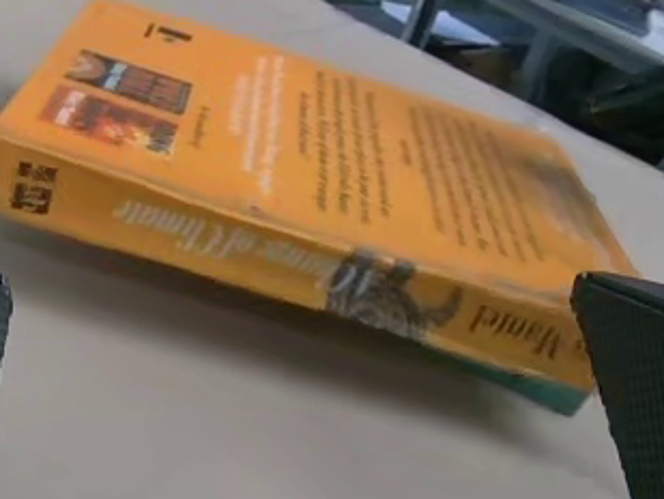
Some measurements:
- the surface at (529, 328) ↔ the surface at (521, 482) distance (centimetres): 5.5
- the surface at (641, 478) distance from viewpoint (centimetres): 9.5
- range to the surface at (529, 328) (centimetres): 29.2
- the surface at (265, 431) depth from viewpoint (centimetres): 27.7
- the surface at (76, 334) → the surface at (82, 37) length (centimetres): 12.9
- which farther the surface at (125, 233) or the surface at (82, 37): surface at (82, 37)
- viewer distance to the surface at (521, 482) (centimetres): 30.4
- the surface at (265, 431)–the surface at (125, 233) distance (centimetres): 7.9
